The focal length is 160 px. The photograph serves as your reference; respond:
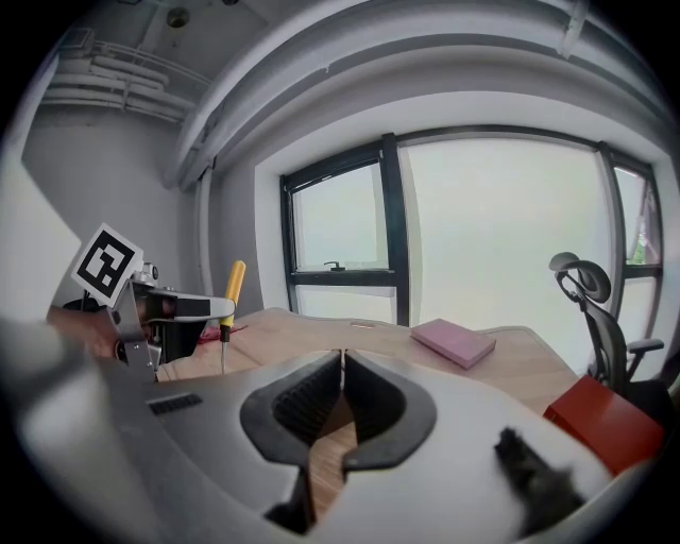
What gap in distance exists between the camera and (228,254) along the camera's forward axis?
1296mm

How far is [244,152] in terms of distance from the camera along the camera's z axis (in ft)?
3.523

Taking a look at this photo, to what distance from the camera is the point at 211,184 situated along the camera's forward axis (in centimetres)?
125.8

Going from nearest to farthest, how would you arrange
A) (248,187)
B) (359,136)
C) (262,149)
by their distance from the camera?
1. (359,136)
2. (262,149)
3. (248,187)

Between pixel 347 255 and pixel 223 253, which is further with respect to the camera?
pixel 223 253

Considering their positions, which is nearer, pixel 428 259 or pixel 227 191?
pixel 428 259

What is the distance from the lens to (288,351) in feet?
1.653

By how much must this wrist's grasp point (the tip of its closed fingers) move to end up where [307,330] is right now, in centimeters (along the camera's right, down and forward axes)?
(-14.4, 20.4, 55.1)

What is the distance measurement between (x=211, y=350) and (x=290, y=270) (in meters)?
0.895

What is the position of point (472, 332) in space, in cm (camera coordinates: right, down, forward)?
(42.8, 20.2, 42.8)

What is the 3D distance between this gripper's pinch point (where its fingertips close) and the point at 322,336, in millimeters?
542

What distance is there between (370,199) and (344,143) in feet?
1.366

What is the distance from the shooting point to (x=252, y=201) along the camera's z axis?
1045mm

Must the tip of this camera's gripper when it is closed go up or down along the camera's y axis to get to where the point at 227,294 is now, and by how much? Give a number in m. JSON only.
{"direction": "up", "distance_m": 0.021}

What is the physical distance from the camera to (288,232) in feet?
4.206

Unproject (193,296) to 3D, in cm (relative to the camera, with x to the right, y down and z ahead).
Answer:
(-17.1, 3.0, 14.4)

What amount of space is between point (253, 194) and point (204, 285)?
0.938m

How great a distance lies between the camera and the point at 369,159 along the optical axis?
0.909 meters

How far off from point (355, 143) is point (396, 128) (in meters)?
0.289

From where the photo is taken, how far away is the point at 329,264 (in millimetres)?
1179

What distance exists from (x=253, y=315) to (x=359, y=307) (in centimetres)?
70.8

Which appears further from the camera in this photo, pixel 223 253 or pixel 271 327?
pixel 223 253

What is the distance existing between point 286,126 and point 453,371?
148.8cm

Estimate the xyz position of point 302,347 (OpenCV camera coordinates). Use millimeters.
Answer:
(-142, 269, 522)

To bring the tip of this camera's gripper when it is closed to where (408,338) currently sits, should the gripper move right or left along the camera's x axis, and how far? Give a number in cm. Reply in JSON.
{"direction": "right", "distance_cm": 24.0}

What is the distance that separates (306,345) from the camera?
0.535 meters

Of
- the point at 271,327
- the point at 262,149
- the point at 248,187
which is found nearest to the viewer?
the point at 271,327
